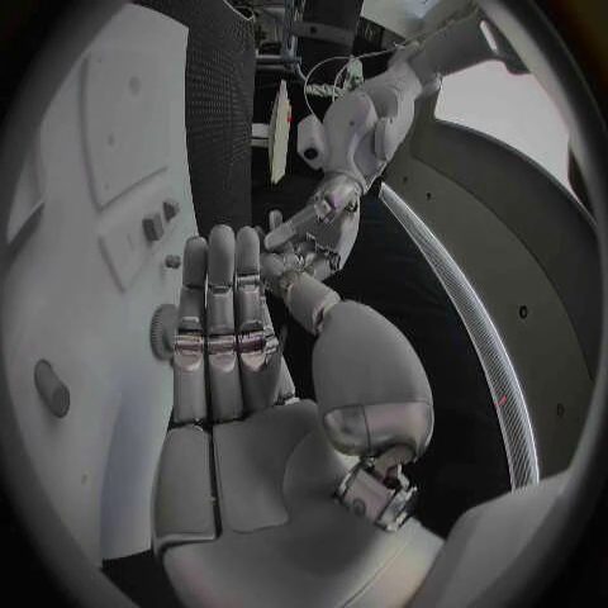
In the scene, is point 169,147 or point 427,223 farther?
point 427,223

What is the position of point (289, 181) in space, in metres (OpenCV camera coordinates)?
(-0.148, -1.396, 2.203)

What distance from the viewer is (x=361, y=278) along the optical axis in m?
1.28

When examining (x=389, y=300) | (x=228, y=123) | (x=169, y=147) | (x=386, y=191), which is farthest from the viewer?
(x=386, y=191)

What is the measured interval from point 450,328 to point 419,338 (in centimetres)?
47.8

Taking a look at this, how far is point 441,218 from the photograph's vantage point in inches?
55.46

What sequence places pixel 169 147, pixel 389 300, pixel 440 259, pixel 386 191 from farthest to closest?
pixel 386 191 > pixel 440 259 > pixel 389 300 > pixel 169 147

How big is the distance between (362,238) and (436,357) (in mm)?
1142

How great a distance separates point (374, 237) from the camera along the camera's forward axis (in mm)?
1723

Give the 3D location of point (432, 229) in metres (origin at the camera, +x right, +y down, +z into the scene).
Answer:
(1.580, -0.695, 1.581)

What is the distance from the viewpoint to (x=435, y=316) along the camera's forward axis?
1.19 m

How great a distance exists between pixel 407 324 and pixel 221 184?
1.27 m

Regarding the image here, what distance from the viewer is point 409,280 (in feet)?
4.59

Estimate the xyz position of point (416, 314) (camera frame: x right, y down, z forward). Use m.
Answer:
(0.924, 0.076, 1.159)

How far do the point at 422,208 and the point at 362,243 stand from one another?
1060mm

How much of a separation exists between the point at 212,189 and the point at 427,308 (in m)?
1.61

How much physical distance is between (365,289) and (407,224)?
1.59 m

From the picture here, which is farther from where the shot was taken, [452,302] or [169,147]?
[452,302]

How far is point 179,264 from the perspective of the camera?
6.80 inches

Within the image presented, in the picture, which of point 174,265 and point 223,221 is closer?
point 174,265

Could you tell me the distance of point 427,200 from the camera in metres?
1.59

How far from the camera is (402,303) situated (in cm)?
120.3

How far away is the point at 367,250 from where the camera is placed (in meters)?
1.54
